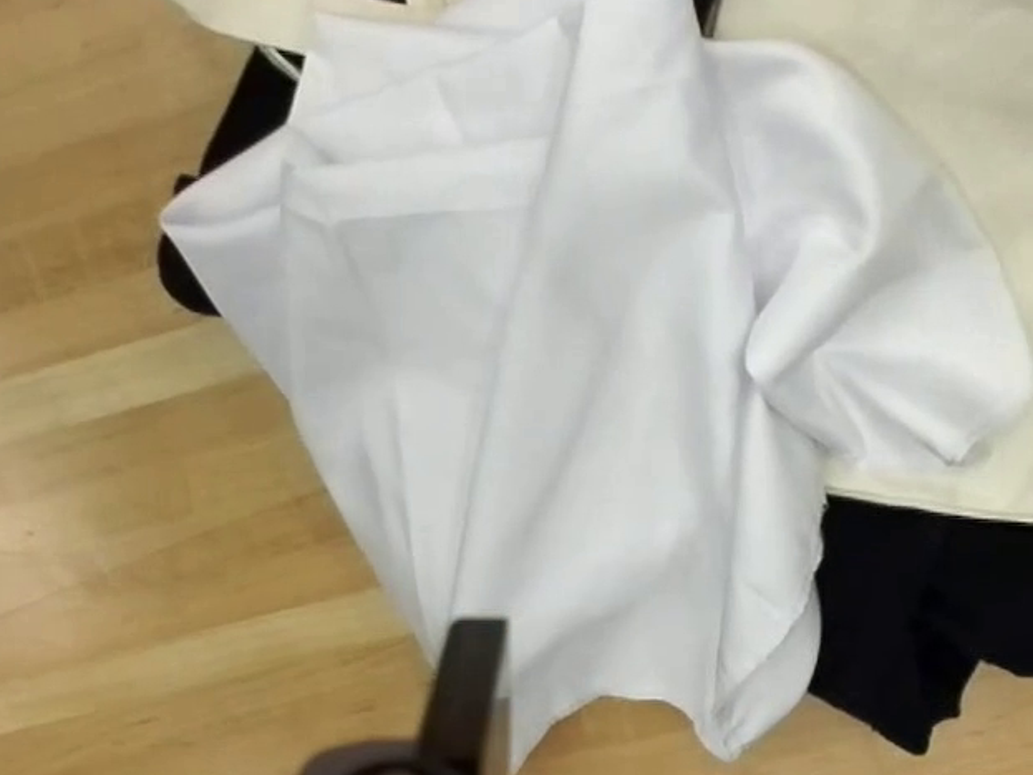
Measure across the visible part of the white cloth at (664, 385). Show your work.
Actual size ≈ 22.3 cm
Endpoints: (391, 23), (812, 582)
Size in the image = √((812 − 391)² + (582 − 23)²) = 700 px
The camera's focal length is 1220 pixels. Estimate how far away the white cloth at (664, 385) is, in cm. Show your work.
Distance = focal length × actual size / size in the image = 1220 × 22.3 / 700 = 38.9 cm
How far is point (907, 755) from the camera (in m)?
0.55
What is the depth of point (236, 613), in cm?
53.8
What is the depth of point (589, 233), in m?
0.37
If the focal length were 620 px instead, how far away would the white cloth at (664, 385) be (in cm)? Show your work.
Distance = focal length × actual size / size in the image = 620 × 22.3 / 700 = 19.8 cm
